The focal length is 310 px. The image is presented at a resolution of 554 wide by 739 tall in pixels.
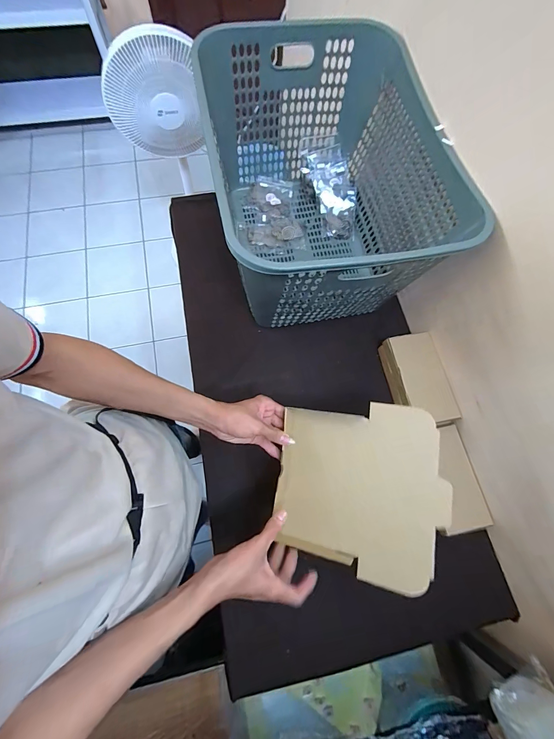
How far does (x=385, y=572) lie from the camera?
0.47 metres

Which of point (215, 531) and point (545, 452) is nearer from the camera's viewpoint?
point (545, 452)

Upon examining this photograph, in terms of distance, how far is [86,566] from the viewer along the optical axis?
0.30m

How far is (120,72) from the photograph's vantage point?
2.680 feet

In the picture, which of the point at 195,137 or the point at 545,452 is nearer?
the point at 545,452

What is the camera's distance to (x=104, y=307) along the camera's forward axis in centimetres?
163.1

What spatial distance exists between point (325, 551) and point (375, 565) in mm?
72

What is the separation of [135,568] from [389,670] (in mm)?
791

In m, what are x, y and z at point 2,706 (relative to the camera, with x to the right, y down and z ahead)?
(-0.202, 0.246, 0.244)

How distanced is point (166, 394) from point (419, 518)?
0.41m

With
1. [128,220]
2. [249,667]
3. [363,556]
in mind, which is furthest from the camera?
[128,220]

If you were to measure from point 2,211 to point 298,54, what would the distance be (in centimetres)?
214.1

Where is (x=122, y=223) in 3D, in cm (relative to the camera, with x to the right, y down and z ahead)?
(-89.8, -85.6, 174.9)

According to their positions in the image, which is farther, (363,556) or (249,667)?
(249,667)

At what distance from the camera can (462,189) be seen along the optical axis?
0.73m

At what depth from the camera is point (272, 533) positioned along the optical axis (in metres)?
0.46

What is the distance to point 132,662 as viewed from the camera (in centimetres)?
37.0

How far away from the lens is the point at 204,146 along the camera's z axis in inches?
40.60

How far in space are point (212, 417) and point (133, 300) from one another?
4.588ft

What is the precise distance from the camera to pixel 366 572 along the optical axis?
1.555 ft

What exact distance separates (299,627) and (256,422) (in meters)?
0.42

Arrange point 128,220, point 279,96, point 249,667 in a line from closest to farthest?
point 249,667 → point 279,96 → point 128,220

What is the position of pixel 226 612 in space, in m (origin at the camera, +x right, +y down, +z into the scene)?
(-0.097, 0.455, 0.622)
